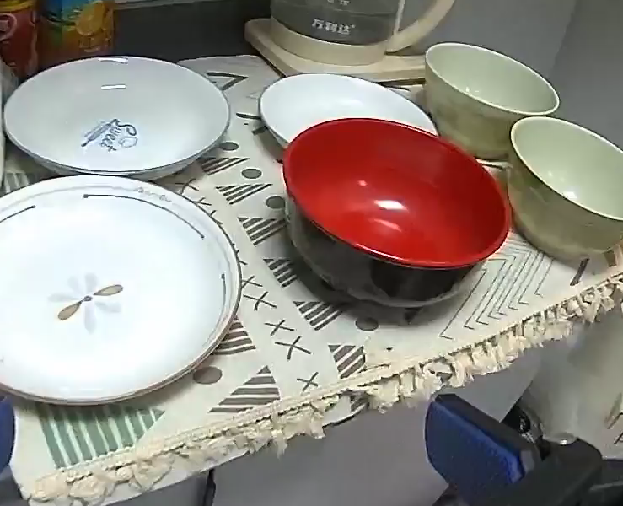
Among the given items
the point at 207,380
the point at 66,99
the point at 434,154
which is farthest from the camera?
the point at 66,99

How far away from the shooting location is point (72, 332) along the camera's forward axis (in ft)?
1.22

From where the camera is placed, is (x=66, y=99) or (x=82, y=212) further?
(x=66, y=99)

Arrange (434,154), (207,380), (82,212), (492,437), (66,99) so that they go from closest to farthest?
(492,437)
(207,380)
(82,212)
(434,154)
(66,99)

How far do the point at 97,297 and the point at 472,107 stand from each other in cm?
38.5

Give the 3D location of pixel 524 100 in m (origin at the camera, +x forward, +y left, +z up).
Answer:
(0.660, -0.242, 0.167)

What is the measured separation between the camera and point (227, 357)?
1.263 ft

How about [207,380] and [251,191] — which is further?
[251,191]

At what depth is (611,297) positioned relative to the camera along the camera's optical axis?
0.56 meters

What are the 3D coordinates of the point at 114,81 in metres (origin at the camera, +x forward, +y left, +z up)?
(0.572, 0.189, 0.168)

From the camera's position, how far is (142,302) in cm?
40.3

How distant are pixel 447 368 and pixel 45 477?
287mm

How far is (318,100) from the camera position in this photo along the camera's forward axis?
62.4cm

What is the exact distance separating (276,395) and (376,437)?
0.599 feet

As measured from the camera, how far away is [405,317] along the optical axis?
17.51 inches

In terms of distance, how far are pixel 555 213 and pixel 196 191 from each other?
297mm

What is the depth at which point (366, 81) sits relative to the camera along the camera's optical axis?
64.2 cm

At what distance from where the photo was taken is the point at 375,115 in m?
0.63

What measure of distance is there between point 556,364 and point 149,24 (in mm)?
838

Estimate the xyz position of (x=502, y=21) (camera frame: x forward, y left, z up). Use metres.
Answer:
(1.074, -0.364, 0.423)

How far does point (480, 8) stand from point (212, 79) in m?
0.60

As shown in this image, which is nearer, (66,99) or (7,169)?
(7,169)

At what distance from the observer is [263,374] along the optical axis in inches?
15.03
